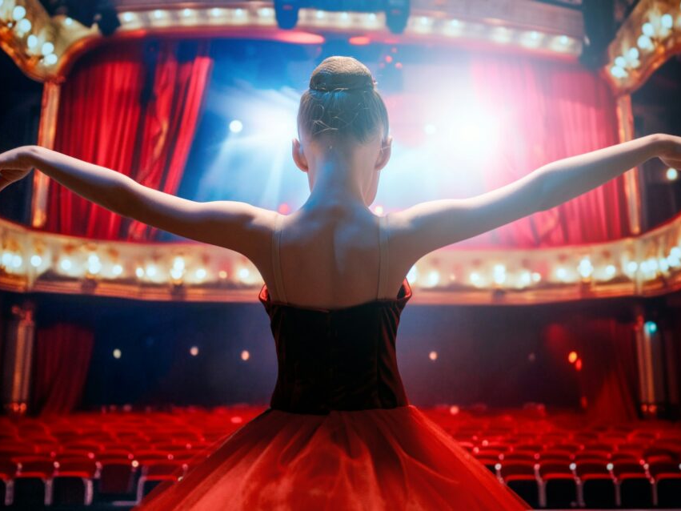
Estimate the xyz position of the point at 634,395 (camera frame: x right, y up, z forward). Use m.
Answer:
(7.72, -3.66, 16.84)

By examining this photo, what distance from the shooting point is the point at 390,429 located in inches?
53.2

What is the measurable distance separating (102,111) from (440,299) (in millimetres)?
10877

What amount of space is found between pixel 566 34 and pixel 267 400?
13996 mm

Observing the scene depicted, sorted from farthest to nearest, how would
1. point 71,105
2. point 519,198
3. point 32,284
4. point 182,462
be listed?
point 71,105, point 32,284, point 182,462, point 519,198

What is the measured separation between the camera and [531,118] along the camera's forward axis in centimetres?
1881

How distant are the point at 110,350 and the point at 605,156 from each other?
1926cm

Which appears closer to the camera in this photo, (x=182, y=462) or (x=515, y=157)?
(x=182, y=462)

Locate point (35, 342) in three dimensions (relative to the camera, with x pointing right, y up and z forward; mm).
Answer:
(-7854, -2236, 16491)

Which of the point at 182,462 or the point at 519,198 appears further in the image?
the point at 182,462

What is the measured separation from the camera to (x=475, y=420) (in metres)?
12.9

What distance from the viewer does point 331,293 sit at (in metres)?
1.45

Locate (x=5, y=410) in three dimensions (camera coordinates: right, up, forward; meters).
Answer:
(-8.11, -3.74, 15.48)

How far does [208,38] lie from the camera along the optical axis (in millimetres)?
19066

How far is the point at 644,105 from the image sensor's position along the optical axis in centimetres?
1837

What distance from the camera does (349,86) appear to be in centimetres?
154

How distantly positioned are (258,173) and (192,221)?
18563 millimetres

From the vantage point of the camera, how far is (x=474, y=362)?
19841mm

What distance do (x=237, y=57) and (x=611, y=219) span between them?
11826 millimetres

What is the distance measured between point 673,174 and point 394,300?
18.7m

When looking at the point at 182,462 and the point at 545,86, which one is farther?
the point at 545,86

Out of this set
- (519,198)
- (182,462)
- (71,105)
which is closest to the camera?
(519,198)

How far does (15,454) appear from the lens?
7.53 metres
